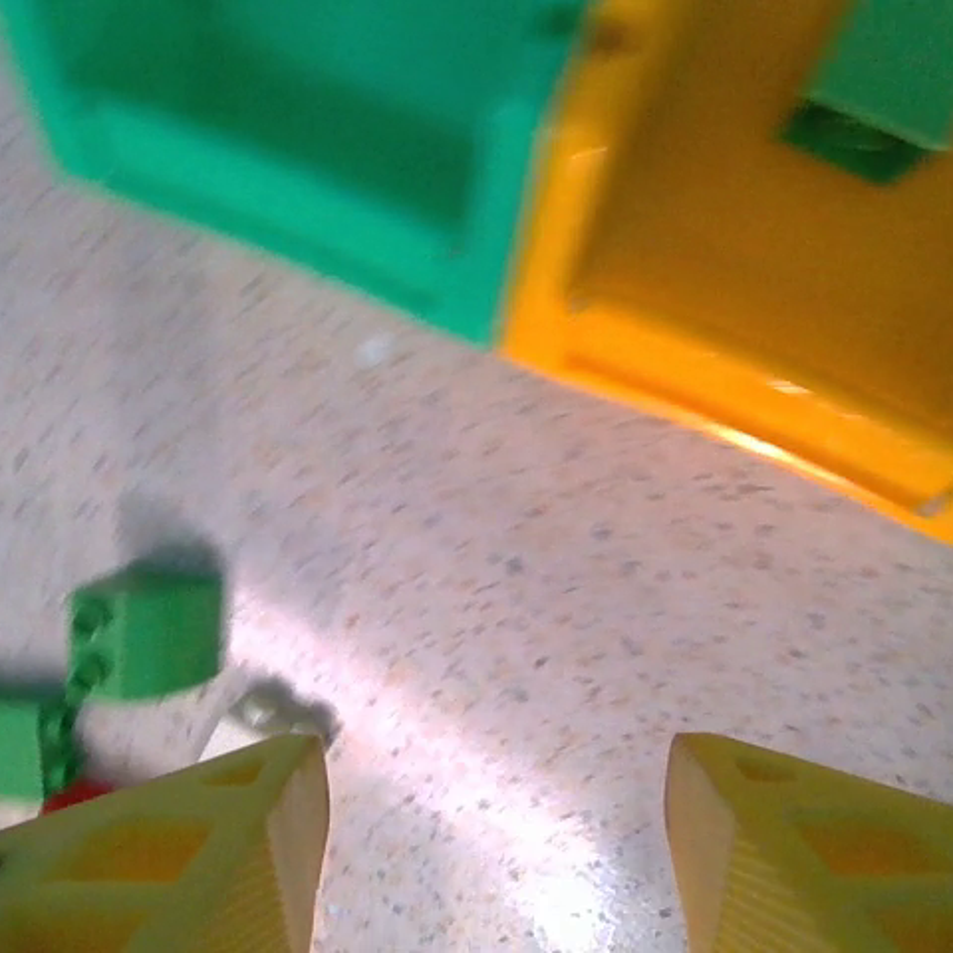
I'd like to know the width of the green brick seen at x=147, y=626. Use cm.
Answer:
4.2 cm
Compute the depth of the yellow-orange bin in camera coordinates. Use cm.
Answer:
19.5 cm
